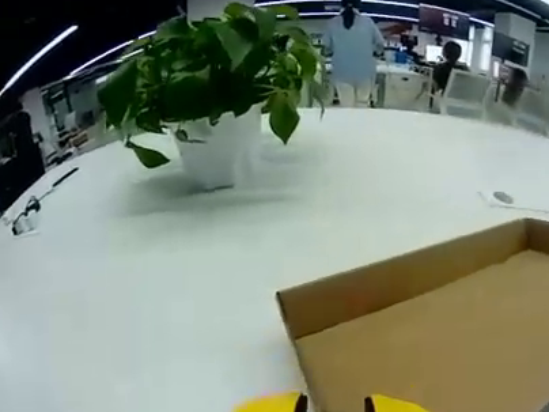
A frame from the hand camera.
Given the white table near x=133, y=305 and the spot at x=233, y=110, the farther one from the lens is the spot at x=233, y=110.
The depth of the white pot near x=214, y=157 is 43.6 centimeters.
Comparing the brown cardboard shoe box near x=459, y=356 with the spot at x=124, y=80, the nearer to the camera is the brown cardboard shoe box near x=459, y=356.
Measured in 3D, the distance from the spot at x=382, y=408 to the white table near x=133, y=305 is 28.8 centimeters.
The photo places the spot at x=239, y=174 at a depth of 46.8 centimeters.
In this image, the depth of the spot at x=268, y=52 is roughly 35.2 centimeters.
